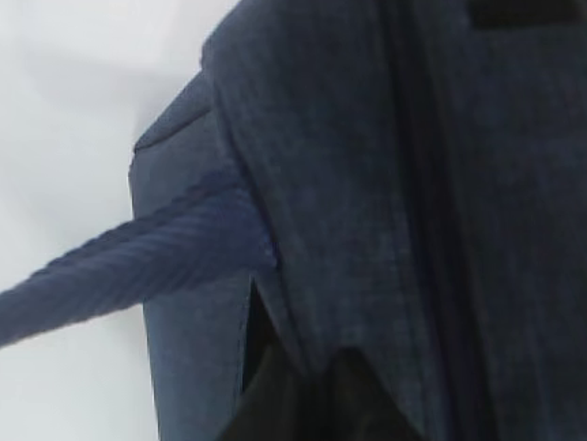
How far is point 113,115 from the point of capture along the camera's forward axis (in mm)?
279

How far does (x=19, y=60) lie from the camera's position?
27.7cm

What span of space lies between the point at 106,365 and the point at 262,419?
19.5cm

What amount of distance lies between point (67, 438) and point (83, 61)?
0.499 feet

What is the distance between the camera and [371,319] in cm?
10.8

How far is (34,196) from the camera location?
0.893 ft

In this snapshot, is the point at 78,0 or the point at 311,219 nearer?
the point at 311,219

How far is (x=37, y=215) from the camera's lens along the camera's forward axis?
27.2 cm

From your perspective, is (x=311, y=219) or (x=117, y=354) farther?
(x=117, y=354)

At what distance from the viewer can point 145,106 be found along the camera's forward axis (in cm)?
28.1

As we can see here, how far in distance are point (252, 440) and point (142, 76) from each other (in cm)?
22.3

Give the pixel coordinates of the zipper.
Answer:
[417,188]

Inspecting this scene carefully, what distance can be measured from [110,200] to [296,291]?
0.187 m

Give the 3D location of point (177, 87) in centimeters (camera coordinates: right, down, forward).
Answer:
(-4.9, -5.6, 28.4)

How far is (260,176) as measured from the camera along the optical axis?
106 millimetres

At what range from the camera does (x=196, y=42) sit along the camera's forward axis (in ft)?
0.944

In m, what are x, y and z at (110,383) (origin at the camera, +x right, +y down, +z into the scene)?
(-0.073, 0.065, 0.269)
